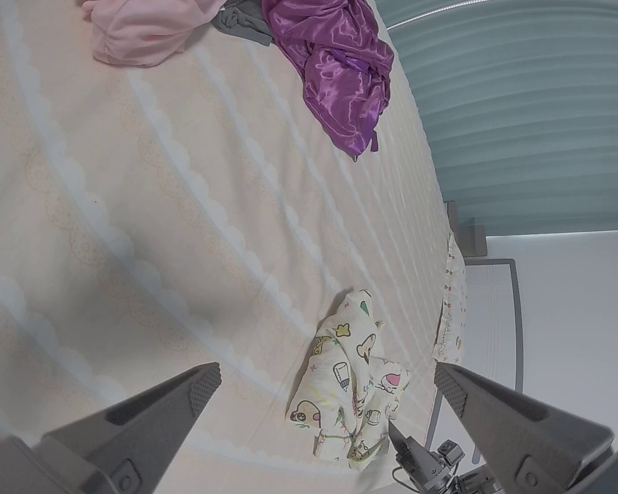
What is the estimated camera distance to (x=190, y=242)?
171 millimetres

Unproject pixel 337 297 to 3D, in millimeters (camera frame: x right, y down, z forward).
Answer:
(39, 71, 316)

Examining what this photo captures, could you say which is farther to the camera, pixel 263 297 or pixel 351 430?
pixel 351 430

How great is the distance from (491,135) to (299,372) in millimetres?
1645

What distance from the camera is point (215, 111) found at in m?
0.191

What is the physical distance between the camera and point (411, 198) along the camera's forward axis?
0.666 m

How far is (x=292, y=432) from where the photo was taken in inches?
8.88

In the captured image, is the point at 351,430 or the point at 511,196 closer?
the point at 351,430

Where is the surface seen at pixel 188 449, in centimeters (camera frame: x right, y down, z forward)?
(-10.4, 16.7, 13.7)

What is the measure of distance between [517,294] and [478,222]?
0.689 metres

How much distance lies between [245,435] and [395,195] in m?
0.551

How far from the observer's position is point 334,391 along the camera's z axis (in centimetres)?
23.4

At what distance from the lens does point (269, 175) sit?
23.9 cm

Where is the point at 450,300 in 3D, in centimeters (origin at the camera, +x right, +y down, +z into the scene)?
(68.6, 25.7, 97.1)

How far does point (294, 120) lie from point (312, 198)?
10.3 centimetres

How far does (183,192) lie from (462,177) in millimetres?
1759

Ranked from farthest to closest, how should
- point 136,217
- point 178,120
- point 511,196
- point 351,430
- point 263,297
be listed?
1. point 511,196
2. point 351,430
3. point 263,297
4. point 178,120
5. point 136,217

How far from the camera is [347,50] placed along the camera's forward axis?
0.842 ft

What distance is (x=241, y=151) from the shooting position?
0.213 m

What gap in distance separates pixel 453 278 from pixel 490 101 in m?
1.067

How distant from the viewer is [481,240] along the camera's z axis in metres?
1.503

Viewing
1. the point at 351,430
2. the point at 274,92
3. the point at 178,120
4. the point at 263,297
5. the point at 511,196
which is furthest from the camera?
the point at 511,196

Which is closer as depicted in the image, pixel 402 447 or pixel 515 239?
pixel 402 447
